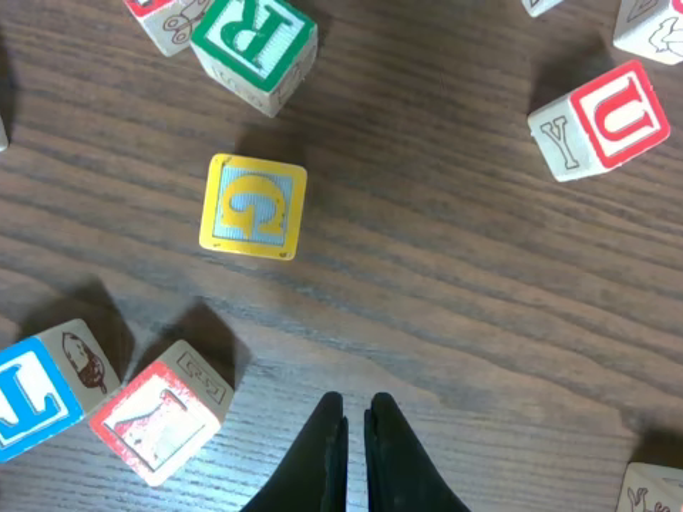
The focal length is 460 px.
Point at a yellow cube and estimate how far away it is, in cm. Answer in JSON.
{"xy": [255, 187], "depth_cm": 14.4}
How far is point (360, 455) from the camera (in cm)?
18.2
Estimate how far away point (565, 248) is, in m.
0.189
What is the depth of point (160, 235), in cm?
17.1
